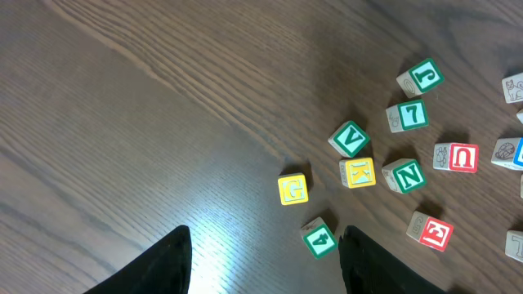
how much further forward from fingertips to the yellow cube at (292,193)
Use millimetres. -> Around 170 millimetres forward.
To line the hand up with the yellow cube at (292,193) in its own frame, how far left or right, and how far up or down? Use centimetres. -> It's 3 centimetres right and 10 centimetres down in the gripper's frame.
